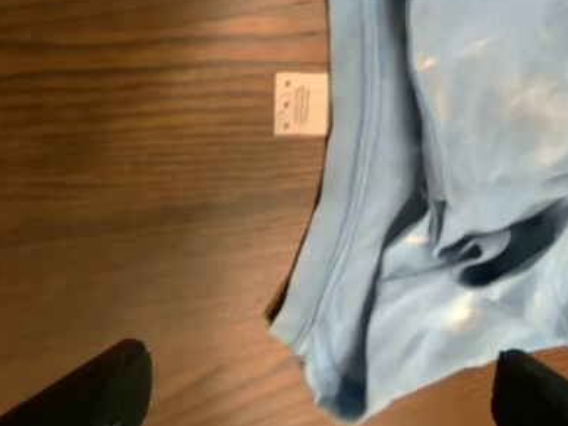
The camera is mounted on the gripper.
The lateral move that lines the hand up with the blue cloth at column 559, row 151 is 11.8 centimetres right.
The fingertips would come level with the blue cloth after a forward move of 15.4 centimetres.
